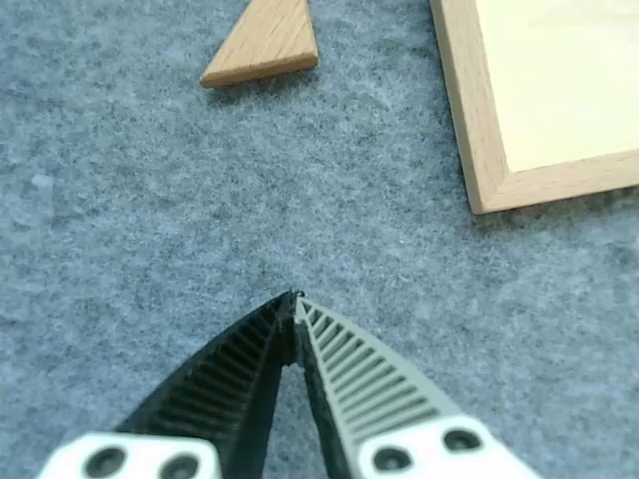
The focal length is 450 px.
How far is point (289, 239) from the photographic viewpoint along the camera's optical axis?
133 millimetres

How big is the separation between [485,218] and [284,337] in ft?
0.224

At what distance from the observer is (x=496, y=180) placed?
12.5 cm

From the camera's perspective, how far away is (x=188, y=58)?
0.135 m

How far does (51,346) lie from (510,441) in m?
0.136

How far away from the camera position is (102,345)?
0.132 metres

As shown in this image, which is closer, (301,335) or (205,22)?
(301,335)

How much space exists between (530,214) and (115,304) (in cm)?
12.5

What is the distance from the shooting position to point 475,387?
0.131 meters

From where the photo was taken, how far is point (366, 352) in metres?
0.101

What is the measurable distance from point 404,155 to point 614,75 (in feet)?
0.215

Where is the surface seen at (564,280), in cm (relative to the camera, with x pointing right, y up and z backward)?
(7.2, -1.2, -13.3)

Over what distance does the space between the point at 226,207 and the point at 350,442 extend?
0.259 ft

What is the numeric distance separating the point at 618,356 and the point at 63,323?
0.533ft

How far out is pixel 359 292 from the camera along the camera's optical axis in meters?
0.132

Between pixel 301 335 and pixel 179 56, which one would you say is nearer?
pixel 301 335

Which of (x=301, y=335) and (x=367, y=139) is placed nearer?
(x=301, y=335)

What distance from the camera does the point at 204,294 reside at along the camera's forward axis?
0.133 meters

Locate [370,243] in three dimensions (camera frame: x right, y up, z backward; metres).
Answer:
(0.015, -0.001, -0.133)

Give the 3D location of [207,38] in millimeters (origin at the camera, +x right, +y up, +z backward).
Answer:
(-33, 60, -135)

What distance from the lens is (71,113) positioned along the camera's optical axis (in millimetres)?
135
